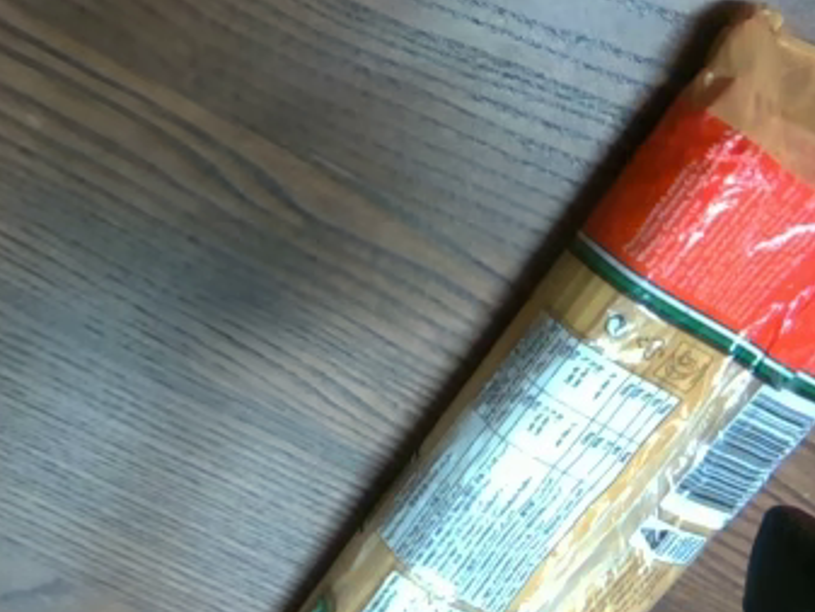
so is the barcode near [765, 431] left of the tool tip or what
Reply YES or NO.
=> NO
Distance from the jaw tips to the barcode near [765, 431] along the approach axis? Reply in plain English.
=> About 9.3 cm along the axis.
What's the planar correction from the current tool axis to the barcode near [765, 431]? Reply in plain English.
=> You'd move 11.6 cm to the right and 5.4 cm down.
